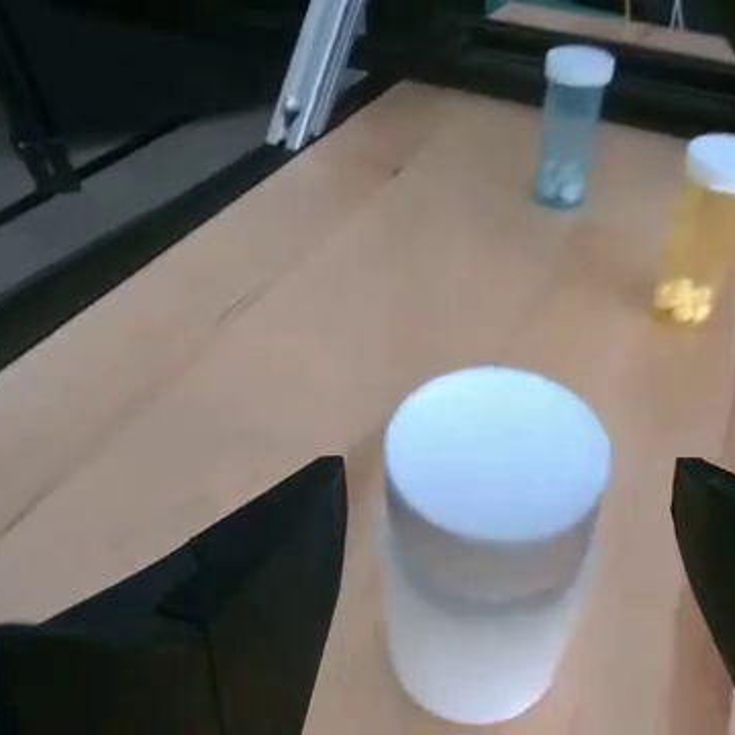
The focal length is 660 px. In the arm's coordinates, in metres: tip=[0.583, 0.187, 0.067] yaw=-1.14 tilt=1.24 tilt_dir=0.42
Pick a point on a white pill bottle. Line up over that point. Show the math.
White pill bottle: pixel (491, 535)
Spot straight below the gripper: (519, 481)
Offset right in the picture ~ -0.006 m
Offset up in the picture ~ -0.017 m
Picture right, in the arm's axes = (cos(yaw), sin(yaw)) = (cos(-1.14), sin(-1.14)) = (0.418, -0.909)
Picture up, in the arm's axes = (-sin(yaw), cos(yaw)) = (0.909, 0.418)
Move = offset right * picture right + offset up * picture up = -0.006 * (0.418, -0.909) + (-0.017) * (0.909, 0.418) = (-0.018, -0.002) m
Goal = tip + move = (0.583, 0.187) + (-0.018, -0.002) = (0.565, 0.185) m
Length of the move = sqrt((-0.018)**2 + (-0.002)**2) = 0.018 m
Already lined up (within 0.02 m)? 0.018 < 0.02, so yes
